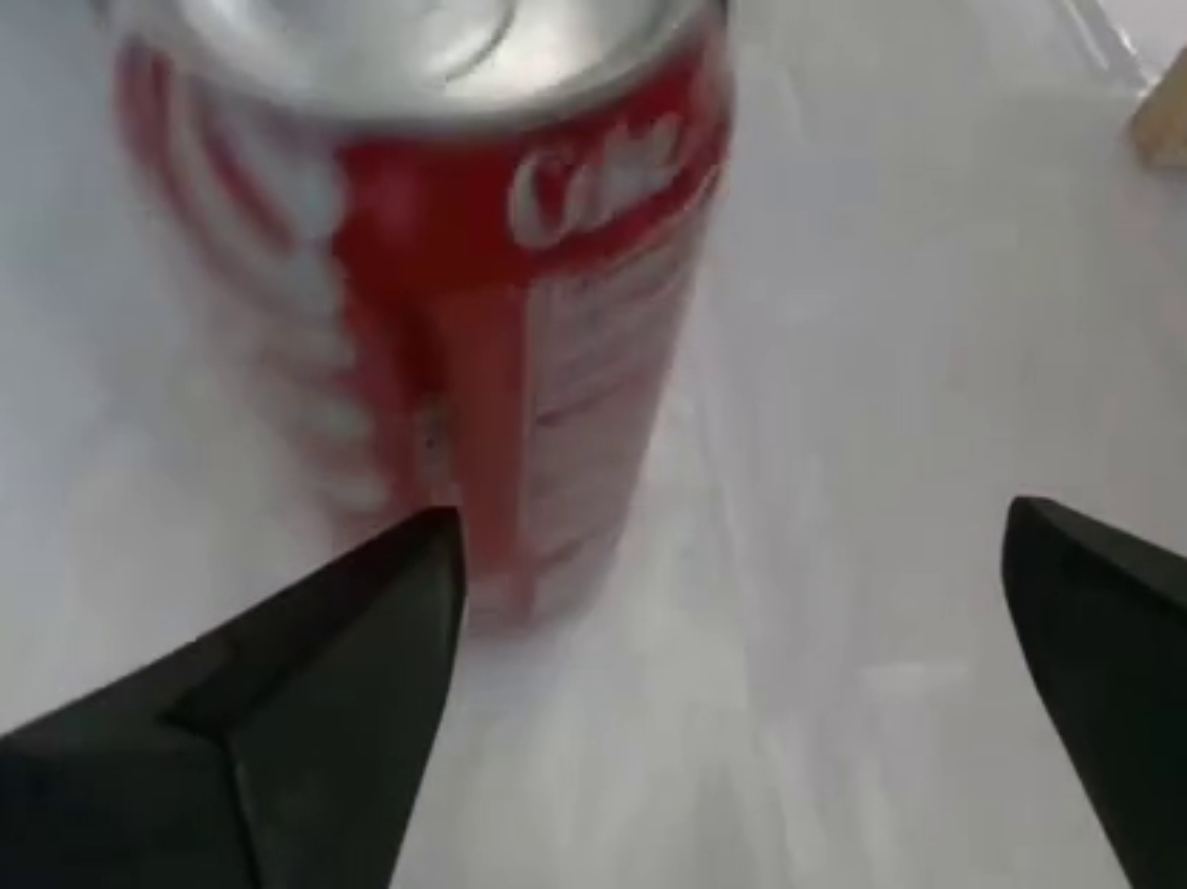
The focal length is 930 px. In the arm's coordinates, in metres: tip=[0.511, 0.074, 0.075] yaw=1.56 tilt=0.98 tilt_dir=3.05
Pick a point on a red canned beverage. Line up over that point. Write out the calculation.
Red canned beverage: pixel (376, 137)
Going straight down, the gripper lands at: (658, 730)
Error right in the picture ≈ -0.037 m
Error up in the picture ≈ 0.005 m
Picture right, in the arm's axes = (cos(yaw), sin(yaw)) = (cos(1.56), sin(1.56)) = (0.011, 1.000)
Picture up, in the arm's axes = (-sin(yaw), cos(yaw)) = (-1.000, 0.011)
Move = error right × picture right + error up × picture up = -0.037 × (0.011, 1.000) + 0.005 × (-1.000, 0.011) = (-0.005, -0.037) m
Goal = tip + move = (0.511, 0.074) + (-0.005, -0.037) = (0.506, 0.037) m
Length of the move = √((-0.005)² + (-0.037)²) = 0.037 m
Lined up before moving (within 0.02 m)? 0.037 ≥ 0.02, so no
